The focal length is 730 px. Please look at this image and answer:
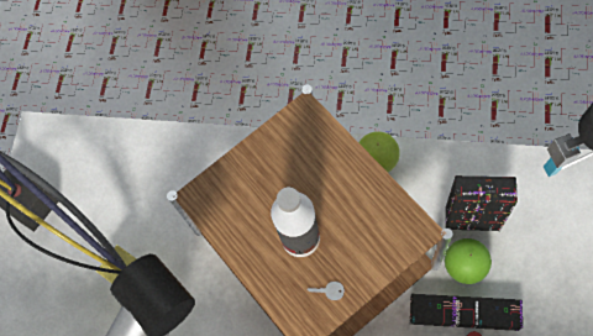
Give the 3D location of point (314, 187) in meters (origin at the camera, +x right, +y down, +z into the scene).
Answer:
(0.027, 0.030, 1.140)

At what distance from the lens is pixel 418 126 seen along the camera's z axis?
7.830 feet

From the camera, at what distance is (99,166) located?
1410 millimetres

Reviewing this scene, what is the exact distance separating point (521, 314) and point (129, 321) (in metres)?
0.656

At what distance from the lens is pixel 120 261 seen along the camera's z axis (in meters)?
1.231

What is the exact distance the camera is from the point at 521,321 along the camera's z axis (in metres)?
1.197

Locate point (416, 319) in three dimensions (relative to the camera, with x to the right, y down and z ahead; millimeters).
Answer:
(198, 249, 1213)

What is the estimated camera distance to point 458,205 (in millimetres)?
1177

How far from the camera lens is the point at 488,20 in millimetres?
2504

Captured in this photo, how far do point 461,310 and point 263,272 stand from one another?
348mm

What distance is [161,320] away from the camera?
0.858 m

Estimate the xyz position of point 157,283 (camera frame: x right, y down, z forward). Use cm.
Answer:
(-16.7, 13.8, 87.1)

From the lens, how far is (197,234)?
133.0 centimetres

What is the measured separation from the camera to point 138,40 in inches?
102.55
